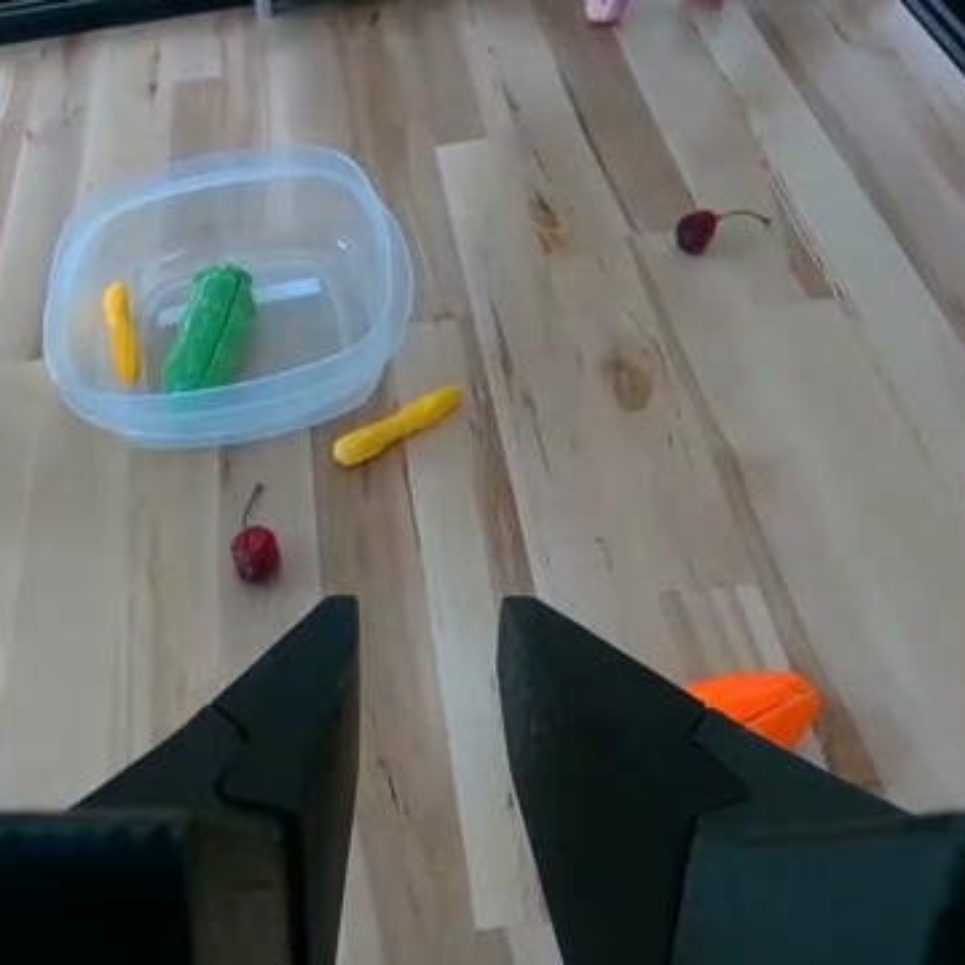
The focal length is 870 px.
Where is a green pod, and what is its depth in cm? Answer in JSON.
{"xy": [213, 323], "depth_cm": 43.5}
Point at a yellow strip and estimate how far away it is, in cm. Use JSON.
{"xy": [121, 331], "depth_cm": 45.2}
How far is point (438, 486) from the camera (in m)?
0.392
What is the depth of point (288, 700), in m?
0.076
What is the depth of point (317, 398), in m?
0.401
